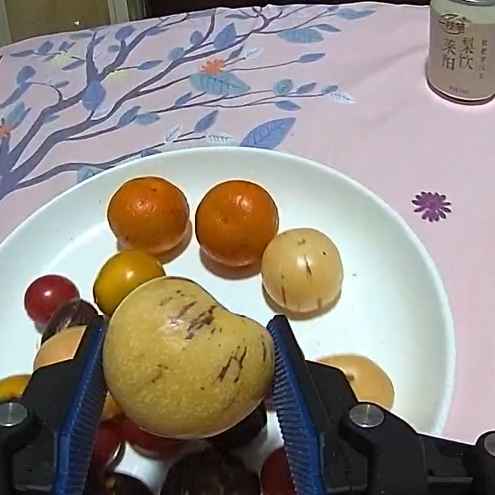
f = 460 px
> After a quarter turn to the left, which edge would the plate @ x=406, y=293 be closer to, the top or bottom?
top
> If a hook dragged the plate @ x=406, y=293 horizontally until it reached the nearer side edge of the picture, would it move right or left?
right
